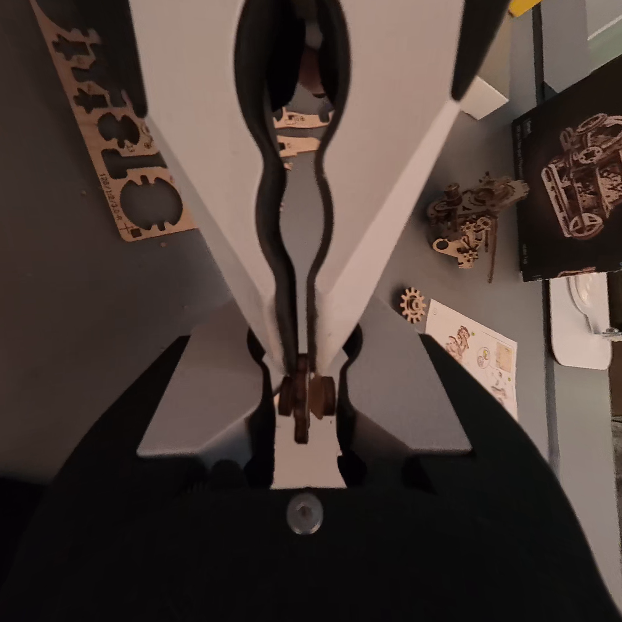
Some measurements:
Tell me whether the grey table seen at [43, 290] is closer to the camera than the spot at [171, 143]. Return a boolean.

False

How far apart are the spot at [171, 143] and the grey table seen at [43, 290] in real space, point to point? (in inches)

5.3 in.

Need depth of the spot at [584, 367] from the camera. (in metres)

0.406 m.

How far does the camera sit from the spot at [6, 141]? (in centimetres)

14.1 cm.

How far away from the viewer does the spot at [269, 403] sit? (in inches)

3.0 in.

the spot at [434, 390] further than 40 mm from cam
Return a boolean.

True

